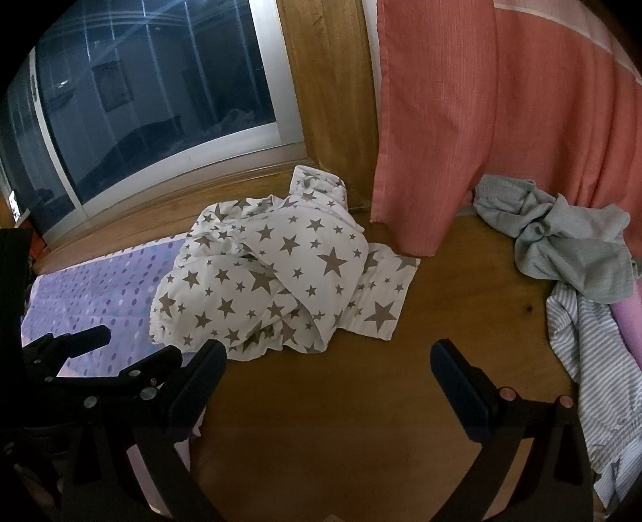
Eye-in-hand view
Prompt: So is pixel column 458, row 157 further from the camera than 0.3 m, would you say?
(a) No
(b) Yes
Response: a

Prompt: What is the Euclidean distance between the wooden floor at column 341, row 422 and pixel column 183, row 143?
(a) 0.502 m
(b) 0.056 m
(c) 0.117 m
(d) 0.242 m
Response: a

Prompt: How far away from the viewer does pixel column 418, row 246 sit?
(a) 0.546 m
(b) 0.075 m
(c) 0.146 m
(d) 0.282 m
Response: d

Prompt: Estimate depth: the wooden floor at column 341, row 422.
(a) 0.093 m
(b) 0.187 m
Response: b

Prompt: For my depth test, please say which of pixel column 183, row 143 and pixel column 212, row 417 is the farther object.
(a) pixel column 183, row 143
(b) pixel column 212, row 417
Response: a

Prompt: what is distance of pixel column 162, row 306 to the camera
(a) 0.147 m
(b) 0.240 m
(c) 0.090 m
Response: b

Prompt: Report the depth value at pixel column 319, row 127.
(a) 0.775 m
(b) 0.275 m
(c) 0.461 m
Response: b

